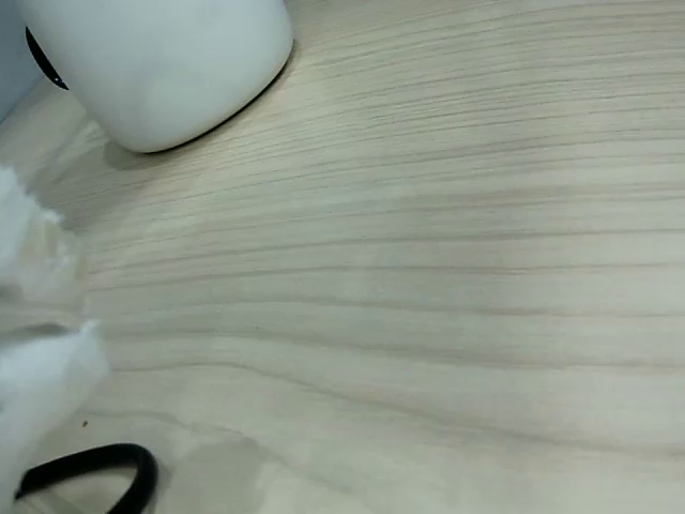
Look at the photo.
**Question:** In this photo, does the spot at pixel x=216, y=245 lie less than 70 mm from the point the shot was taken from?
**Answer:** no

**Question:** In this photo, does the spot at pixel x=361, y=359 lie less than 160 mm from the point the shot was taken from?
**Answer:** yes

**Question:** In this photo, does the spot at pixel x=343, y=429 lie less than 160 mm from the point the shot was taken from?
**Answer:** yes

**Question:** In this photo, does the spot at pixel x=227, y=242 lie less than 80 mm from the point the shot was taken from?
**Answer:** no

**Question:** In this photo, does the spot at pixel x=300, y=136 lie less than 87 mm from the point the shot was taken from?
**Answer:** no

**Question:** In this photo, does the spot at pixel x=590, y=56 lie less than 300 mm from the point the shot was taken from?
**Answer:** yes

